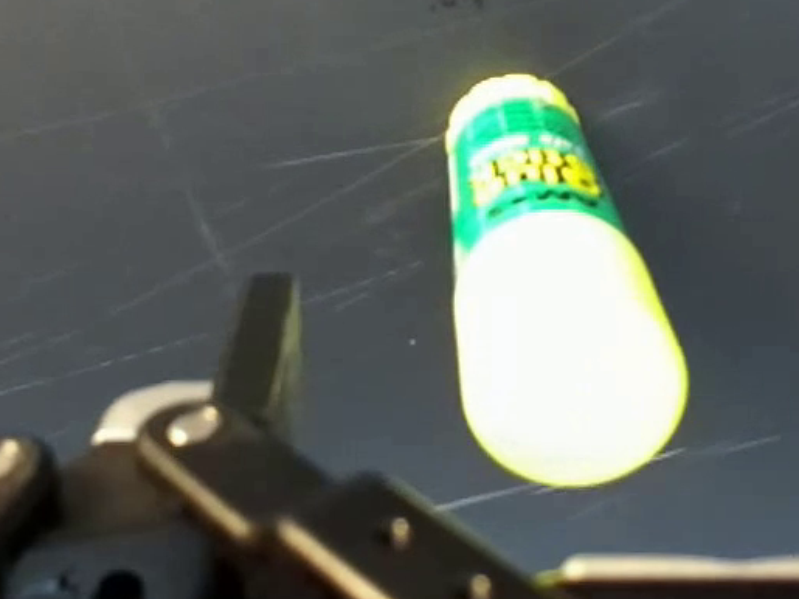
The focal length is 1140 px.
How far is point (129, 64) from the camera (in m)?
0.254
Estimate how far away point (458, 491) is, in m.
0.292
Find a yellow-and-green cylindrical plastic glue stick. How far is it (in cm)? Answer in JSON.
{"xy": [574, 373], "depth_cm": 15.0}
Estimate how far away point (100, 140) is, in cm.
26.1
